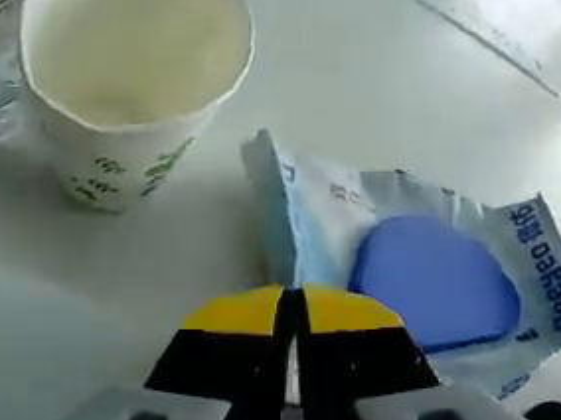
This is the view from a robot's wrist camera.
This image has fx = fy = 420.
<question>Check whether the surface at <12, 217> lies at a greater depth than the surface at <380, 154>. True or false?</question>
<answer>false</answer>
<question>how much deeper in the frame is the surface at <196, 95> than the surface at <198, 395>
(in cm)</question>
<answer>6.7</answer>
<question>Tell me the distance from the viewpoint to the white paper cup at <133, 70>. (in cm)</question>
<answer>14.9</answer>
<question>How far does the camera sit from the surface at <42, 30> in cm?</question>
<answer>9.9</answer>
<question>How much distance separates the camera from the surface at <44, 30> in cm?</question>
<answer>10.1</answer>
